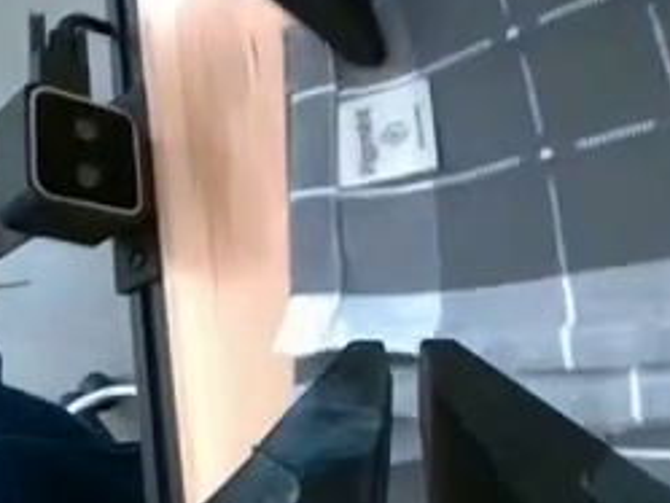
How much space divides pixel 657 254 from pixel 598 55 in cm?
5.1

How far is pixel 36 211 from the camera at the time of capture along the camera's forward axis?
0.286 meters

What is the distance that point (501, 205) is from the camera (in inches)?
8.81

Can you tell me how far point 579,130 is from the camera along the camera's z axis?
21.4 cm

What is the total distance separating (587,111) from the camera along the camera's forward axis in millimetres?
213

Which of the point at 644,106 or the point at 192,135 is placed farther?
the point at 192,135

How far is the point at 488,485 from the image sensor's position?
7.9 centimetres

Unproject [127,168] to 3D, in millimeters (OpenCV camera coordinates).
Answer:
(-75, -30, 312)

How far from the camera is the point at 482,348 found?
22.2 cm

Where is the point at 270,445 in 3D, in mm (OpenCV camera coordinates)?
(-5, 16, 73)

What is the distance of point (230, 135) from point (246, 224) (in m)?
0.034

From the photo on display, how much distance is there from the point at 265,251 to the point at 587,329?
0.114 m

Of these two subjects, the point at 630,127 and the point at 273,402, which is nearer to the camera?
the point at 630,127

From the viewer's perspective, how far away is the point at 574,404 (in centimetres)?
20.4

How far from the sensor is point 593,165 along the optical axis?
0.211 metres

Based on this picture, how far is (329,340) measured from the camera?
0.257 metres

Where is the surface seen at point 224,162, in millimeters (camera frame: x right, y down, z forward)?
(-39, -31, 303)

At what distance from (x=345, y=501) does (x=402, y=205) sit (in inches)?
7.14

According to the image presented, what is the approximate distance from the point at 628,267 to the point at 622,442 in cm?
4.0

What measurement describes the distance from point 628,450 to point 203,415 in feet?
0.475
